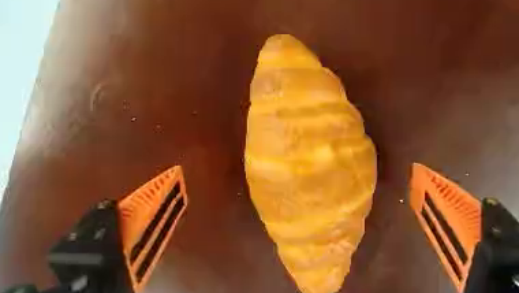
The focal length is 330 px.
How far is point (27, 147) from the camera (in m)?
0.207
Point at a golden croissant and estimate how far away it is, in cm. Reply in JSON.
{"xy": [309, 154], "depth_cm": 15.2}
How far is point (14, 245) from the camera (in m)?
0.217
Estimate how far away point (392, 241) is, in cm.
20.1
